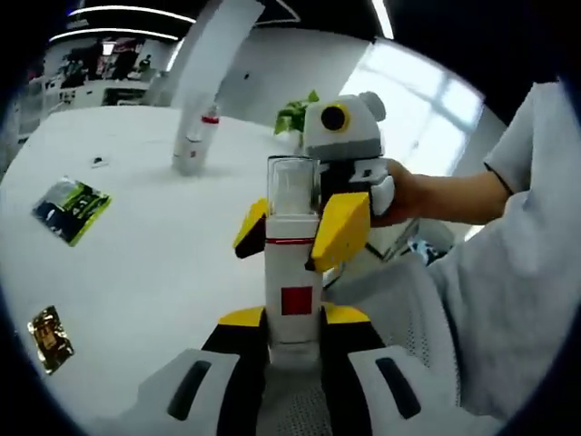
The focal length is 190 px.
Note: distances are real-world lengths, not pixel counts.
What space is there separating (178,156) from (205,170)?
9.0 cm

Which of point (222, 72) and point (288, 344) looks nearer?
point (288, 344)

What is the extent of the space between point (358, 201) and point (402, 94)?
2530 mm

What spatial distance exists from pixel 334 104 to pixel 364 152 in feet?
0.17

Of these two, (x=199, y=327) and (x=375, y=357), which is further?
(x=199, y=327)

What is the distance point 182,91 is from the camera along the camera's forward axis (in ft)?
6.24

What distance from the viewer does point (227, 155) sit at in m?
0.57

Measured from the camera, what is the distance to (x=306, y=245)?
0.278 feet

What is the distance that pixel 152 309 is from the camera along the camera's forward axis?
14.4 centimetres

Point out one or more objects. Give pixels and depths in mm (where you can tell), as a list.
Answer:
- white table [154, 263]: 186 mm
- small gold sachet [50, 338]
- green plant [295, 113]: 936 mm
- white bottle [293, 272]: 85 mm

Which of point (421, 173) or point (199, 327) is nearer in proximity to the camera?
point (199, 327)

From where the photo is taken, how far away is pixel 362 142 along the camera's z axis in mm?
154

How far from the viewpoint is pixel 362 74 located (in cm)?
182.8

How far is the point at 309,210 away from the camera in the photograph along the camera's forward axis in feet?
0.29

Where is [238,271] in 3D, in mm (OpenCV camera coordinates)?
(-77, 73, 251)

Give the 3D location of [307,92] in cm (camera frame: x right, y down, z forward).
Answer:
(17.9, -169.2, 218.7)

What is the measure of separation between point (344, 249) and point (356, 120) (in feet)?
0.40

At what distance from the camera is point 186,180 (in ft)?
1.16
